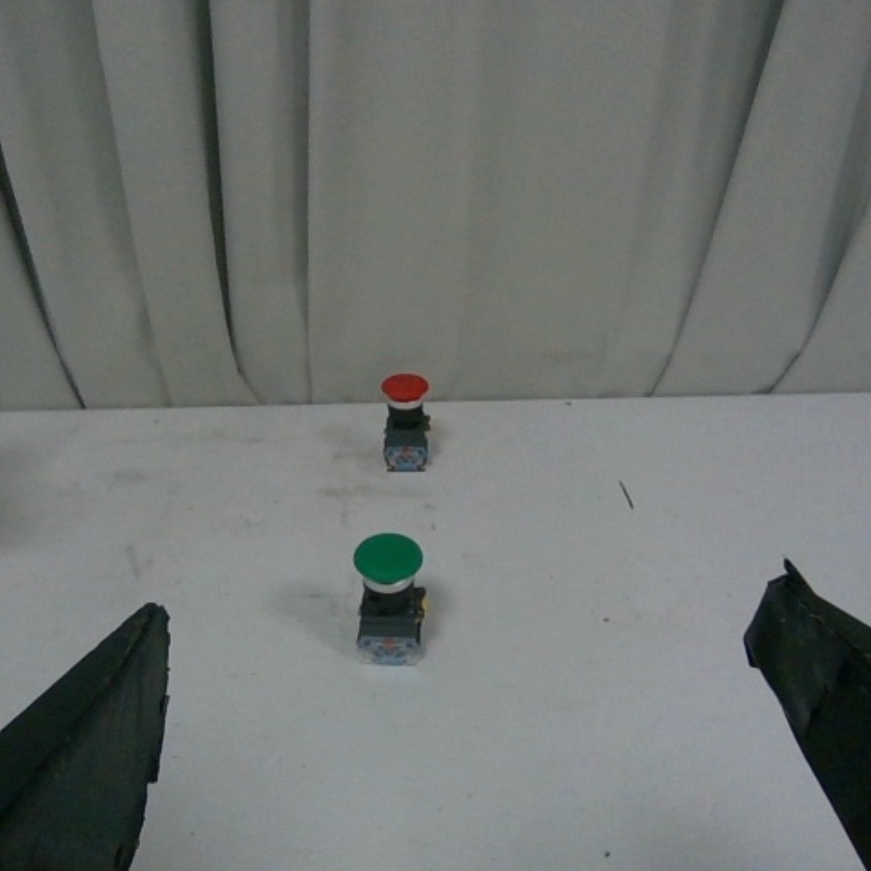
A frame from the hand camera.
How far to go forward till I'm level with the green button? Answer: Roughly 9.3 in.
